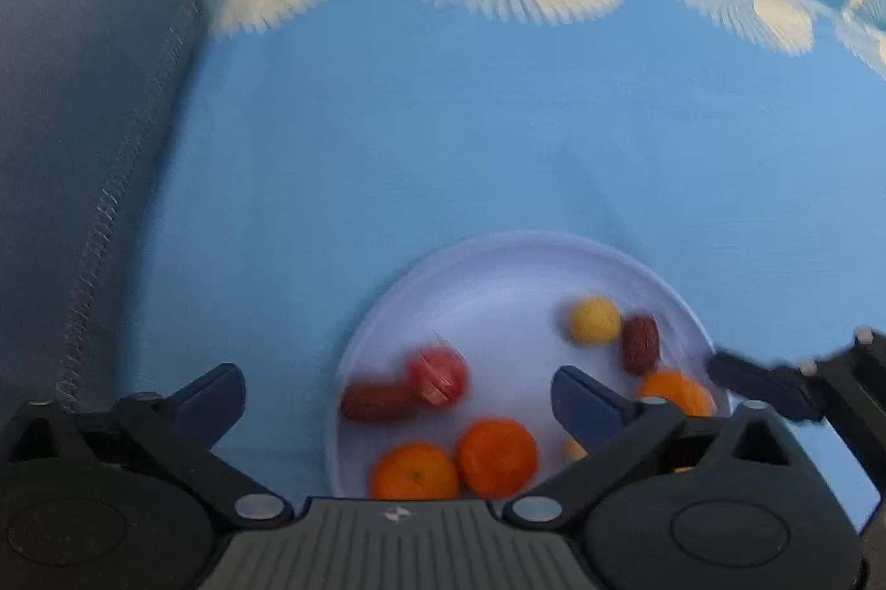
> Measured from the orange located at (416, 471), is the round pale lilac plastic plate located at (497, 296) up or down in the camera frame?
up
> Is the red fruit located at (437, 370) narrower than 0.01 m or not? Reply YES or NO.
NO
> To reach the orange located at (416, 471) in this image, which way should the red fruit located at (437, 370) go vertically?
down
